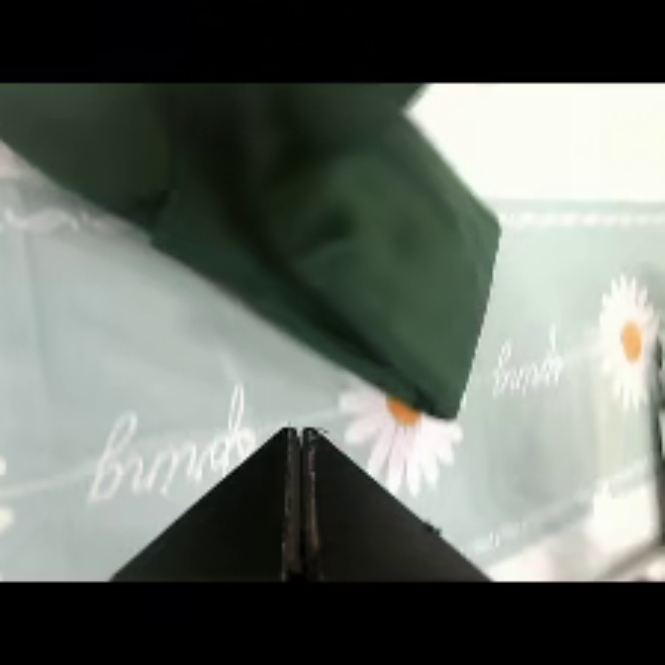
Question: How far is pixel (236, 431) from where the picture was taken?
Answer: Approx. 38.2 cm.

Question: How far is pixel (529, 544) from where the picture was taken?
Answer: Approx. 54.5 cm.

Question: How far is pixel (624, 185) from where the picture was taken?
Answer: Approx. 68.1 cm.

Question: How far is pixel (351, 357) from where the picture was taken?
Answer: Approx. 44.0 cm.

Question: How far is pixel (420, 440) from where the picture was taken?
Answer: Approx. 47.5 cm.

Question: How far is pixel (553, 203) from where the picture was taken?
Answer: Approx. 59.8 cm.

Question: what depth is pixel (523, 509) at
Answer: Approx. 54.3 cm.

